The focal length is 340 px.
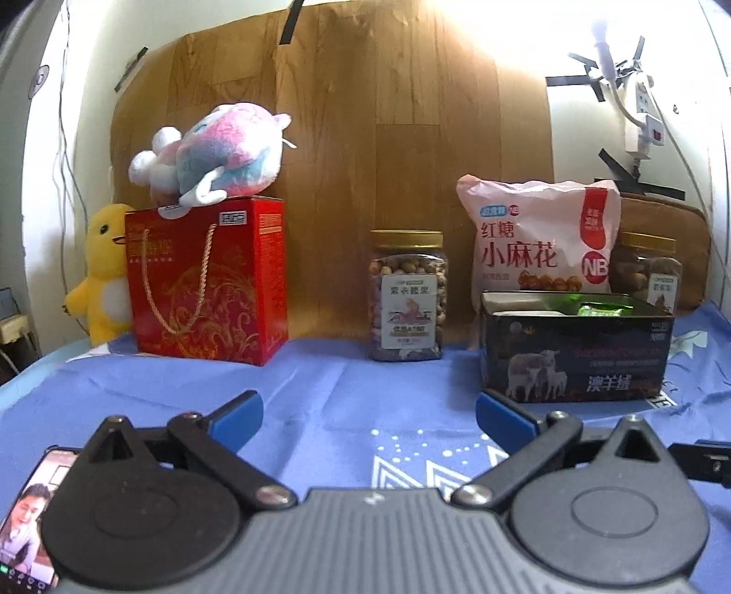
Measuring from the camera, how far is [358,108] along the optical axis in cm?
41.9

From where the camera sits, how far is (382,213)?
1.517ft

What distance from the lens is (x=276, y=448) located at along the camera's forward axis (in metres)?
0.23

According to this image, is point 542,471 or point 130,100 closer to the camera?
point 542,471

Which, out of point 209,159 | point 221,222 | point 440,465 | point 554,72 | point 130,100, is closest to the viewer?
point 440,465

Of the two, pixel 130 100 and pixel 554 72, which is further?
pixel 130 100

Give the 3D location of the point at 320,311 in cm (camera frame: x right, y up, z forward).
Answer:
(-8.0, 0.3, 50.6)

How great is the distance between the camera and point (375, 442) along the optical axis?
23.7 cm

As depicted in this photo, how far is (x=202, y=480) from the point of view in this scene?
5.9 cm

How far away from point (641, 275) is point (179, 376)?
591 millimetres

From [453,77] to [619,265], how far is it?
0.36 m

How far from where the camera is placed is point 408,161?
43.6 centimetres

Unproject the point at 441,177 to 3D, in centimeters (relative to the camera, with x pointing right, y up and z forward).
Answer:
(9.3, 19.0, 43.9)

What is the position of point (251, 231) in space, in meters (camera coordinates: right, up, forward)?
(-0.134, 0.091, 0.350)

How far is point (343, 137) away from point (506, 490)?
477mm

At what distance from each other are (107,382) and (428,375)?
36.3 cm

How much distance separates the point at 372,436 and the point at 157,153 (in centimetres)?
45.8

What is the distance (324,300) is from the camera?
1.649ft

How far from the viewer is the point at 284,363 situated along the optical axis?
0.38 meters

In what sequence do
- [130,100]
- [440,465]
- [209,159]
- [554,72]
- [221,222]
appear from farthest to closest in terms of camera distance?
[130,100]
[554,72]
[221,222]
[209,159]
[440,465]

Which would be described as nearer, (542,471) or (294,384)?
(542,471)

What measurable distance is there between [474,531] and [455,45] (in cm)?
54.7

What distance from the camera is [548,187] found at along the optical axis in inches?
15.06
